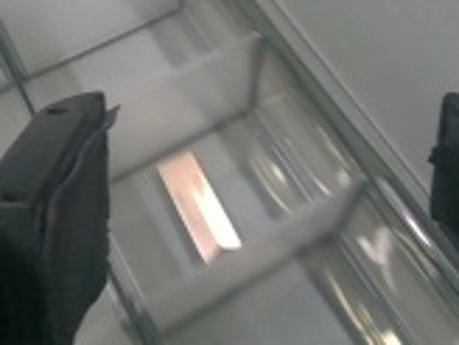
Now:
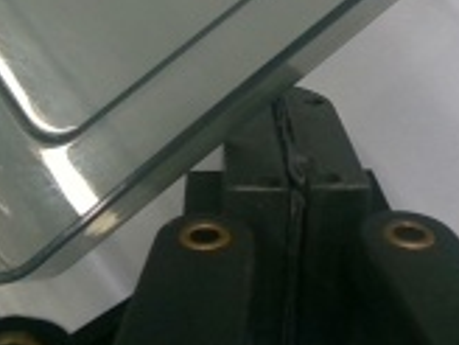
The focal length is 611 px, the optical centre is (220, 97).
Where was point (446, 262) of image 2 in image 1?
on the gripper
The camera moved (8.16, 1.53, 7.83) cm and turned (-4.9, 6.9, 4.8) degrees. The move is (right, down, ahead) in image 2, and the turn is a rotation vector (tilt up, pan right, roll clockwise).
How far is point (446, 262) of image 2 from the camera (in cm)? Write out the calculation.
In image 1: it moves with the camera, so can't triangulate
Estimated depth ~ 6.4 cm
